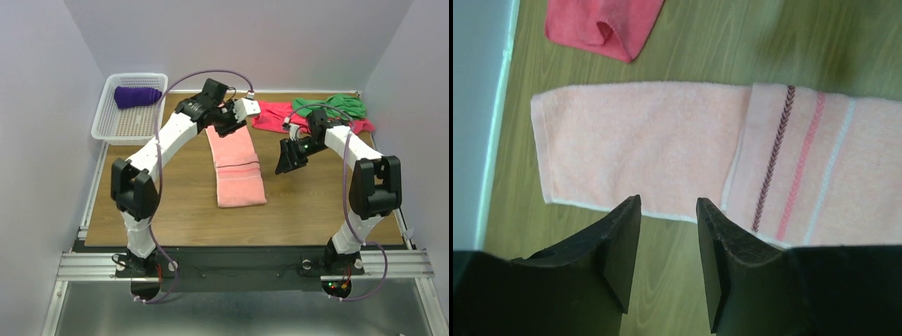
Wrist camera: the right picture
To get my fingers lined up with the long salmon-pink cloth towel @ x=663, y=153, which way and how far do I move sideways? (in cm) 1.3 cm to the left.
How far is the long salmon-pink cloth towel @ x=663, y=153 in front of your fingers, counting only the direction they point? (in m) 0.156 m.
